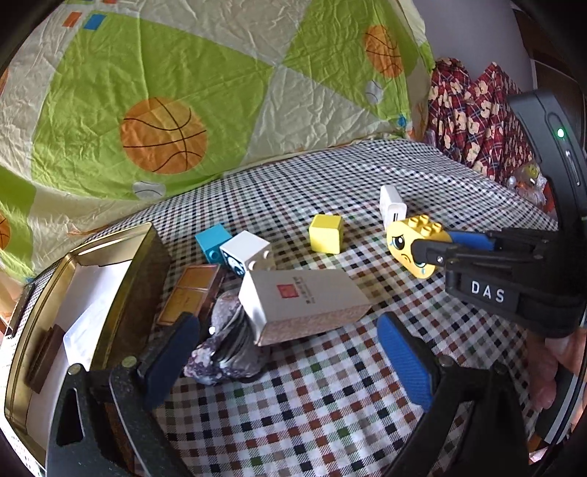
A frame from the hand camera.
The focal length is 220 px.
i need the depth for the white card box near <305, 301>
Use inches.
I'd say 5.0 in.

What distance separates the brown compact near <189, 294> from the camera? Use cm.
That's 18.1 cm.

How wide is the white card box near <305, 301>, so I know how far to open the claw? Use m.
About 0.043 m.

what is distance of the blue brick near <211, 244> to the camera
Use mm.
Somewhere near 210 mm.

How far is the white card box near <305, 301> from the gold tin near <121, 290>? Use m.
The distance is about 0.149 m.

